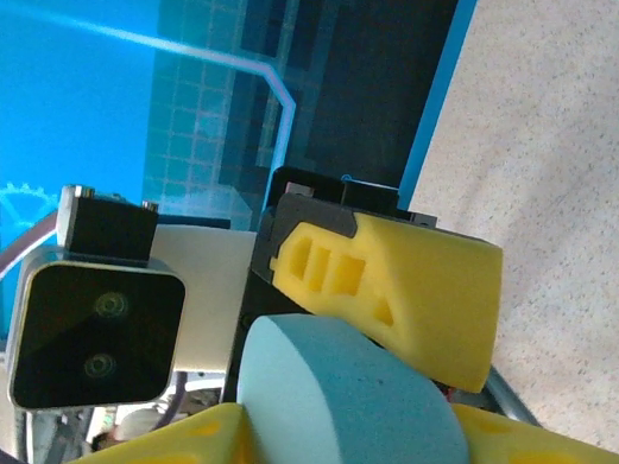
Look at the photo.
Distance of pixel (403, 315) from the lens? Reply in plain English.
The estimated depth of pixel (403, 315) from the camera is 8.4 cm.
Between pixel (532, 75) and pixel (459, 438), what's closest to the camera? Reply in plain English.
From the camera's viewpoint, the closer of pixel (532, 75) and pixel (459, 438) is pixel (459, 438).
closer to camera: pixel (608, 344) or pixel (317, 392)? Reply in plain English.
Comparing pixel (608, 344) with pixel (317, 392), the nearer to the camera is pixel (317, 392).
Could you estimate how far pixel (218, 94) is from the camera? Reply in plain English.
The depth of pixel (218, 94) is 70.3 cm.
